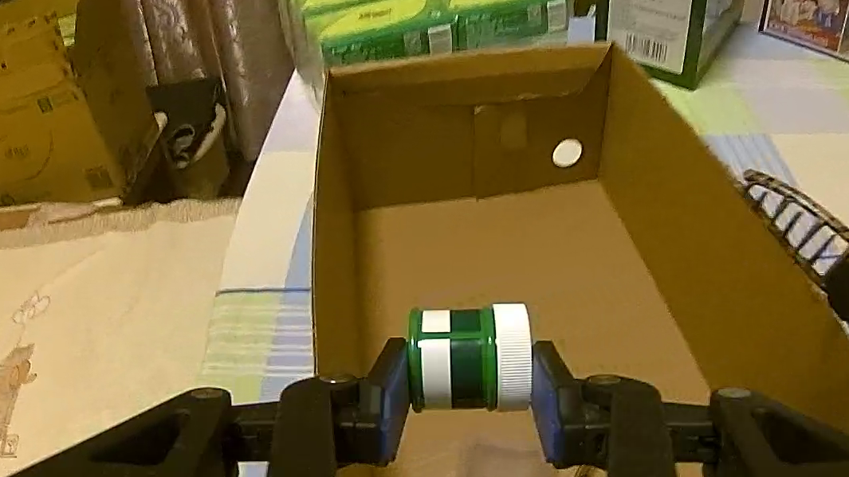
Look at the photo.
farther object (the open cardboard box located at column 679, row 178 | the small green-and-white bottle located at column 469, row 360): the open cardboard box
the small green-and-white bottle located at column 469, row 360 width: 0.03 meters
